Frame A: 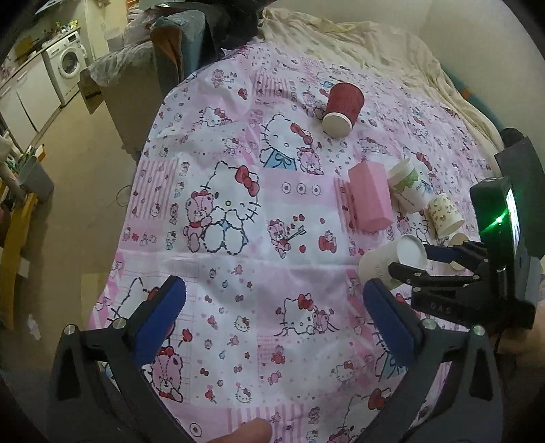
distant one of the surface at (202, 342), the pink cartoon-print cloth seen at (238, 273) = the pink cartoon-print cloth seen at (238, 273)
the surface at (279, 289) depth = 23.7 cm
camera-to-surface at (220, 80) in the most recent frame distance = 35.6 cm
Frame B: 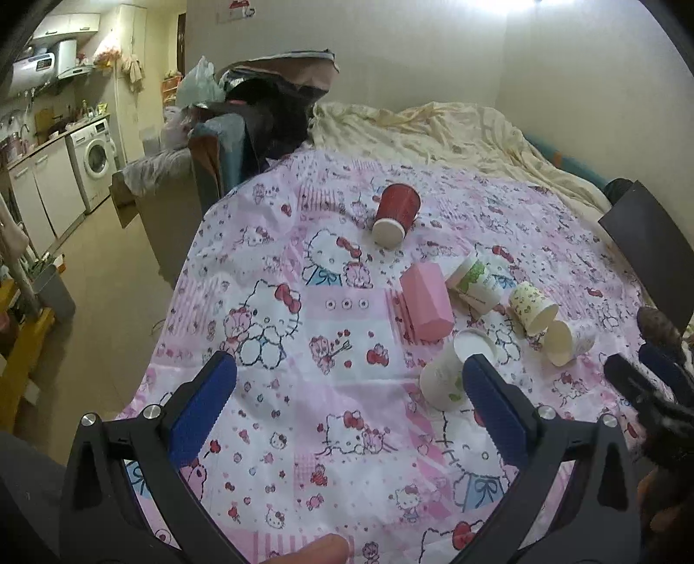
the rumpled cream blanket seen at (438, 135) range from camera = 122.4 cm
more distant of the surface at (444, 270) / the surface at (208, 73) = the surface at (208, 73)
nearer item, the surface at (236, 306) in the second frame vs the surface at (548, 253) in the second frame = the surface at (236, 306) in the second frame
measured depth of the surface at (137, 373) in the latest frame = 70.8 cm
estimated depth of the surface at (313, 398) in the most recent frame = 26.1 cm
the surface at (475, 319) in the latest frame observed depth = 37.6 cm
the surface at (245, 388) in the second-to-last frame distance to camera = 16.2 cm
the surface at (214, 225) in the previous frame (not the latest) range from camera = 24.7 cm
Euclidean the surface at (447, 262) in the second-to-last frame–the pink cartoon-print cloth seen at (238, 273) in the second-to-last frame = 25.4 cm
